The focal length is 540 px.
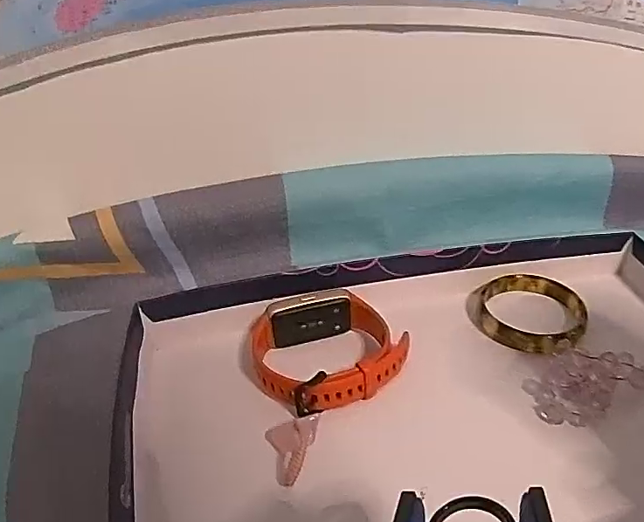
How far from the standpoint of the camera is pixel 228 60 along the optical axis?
314mm

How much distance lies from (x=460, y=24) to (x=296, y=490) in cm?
29.6

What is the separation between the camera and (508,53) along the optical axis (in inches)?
13.42

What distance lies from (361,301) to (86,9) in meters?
0.243

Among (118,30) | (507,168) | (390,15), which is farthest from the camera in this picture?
(507,168)

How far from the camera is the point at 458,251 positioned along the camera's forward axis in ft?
0.941

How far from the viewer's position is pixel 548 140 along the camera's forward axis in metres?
0.376

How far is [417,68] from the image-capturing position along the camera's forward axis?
1.109ft

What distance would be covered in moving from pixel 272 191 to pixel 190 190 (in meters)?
0.053

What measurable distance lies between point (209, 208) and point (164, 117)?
0.066m

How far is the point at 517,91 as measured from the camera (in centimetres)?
35.6

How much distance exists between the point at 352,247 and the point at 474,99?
13.3 centimetres

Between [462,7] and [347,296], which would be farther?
[462,7]

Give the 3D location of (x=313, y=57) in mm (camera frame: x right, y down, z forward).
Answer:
(-12, -128, 323)

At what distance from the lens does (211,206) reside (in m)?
0.338

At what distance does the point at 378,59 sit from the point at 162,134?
0.142 m

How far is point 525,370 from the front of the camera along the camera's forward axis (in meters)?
0.242

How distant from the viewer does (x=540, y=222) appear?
0.386 metres

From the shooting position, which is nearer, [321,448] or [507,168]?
[321,448]

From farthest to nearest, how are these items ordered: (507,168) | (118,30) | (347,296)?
(507,168)
(118,30)
(347,296)

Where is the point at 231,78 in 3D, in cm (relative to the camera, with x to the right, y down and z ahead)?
(-6.1, -11.4, 31.9)

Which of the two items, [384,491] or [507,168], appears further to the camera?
[507,168]

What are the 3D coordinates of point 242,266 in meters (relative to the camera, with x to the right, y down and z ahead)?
(-0.053, 0.002, 0.357)
